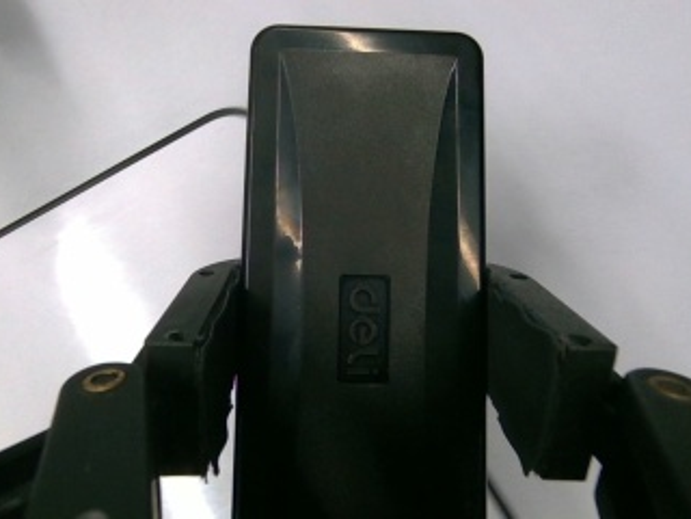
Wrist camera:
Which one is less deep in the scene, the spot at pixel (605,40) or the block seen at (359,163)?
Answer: the block seen at (359,163)
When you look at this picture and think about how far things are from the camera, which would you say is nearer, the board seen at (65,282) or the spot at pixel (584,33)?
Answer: the board seen at (65,282)
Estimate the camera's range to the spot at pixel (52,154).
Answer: approx. 19.2 centimetres
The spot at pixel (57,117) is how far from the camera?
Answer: approx. 19.6 centimetres
